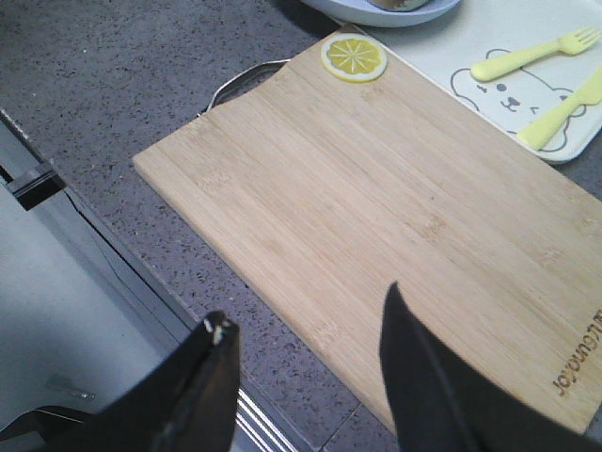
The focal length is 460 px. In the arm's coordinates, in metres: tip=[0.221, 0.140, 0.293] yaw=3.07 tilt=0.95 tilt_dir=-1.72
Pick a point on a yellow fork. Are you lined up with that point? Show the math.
Yellow fork: pixel (536, 55)
Spot straight below the gripper: (278, 439)
Gap right in the image ≈ 0.242 m
Gap up in the image ≈ 0.335 m
Image right, in the arm's axes = (cos(yaw), sin(yaw)) = (cos(3.07), sin(3.07)) = (-0.997, 0.072)
Image up, in the arm's axes = (-sin(yaw), cos(yaw)) = (-0.072, -0.997)
Move = gap right * image right + gap up * image up = 0.242 * (-0.997, 0.072) + 0.335 * (-0.072, -0.997) = (-0.265, -0.317) m
Target = tip + move = (0.221, 0.140) + (-0.265, -0.317) = (-0.044, -0.177) m
Distance to move = sqrt((-0.265)^2 + (-0.317)^2) = 0.413 m
Lined up (within 0.02 m)? 0.413 >= 0.02, so no
